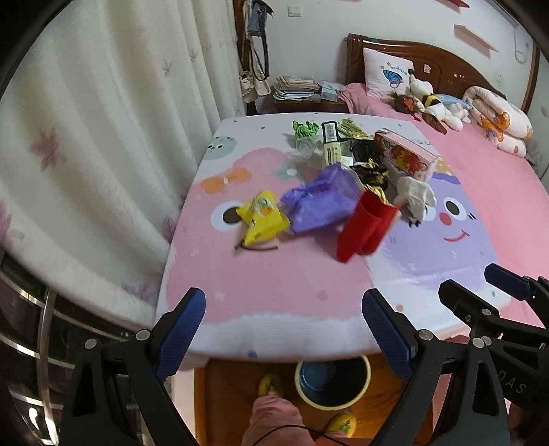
closer one? the point at <188, 166> / the point at <331, 233>
=> the point at <331, 233>
Which is closer to where the photo was taken from, the point at <144, 235> or the point at <175, 363>?
=> the point at <175, 363>
Check which of the point at <436, 244> and the point at <426, 110> is farther from the camera.
=> The point at <426, 110> is the farther one.
What's the z-distance of the point at <415, 249> from the camera?
=> I'd estimate 303mm.
Please give distance of the point at <415, 249> from the point at <175, 363>.
=> They're about 354mm apart.
What's the length of the vector from the point at <144, 235> to the point at <188, 166>?
=> Roughly 240mm.
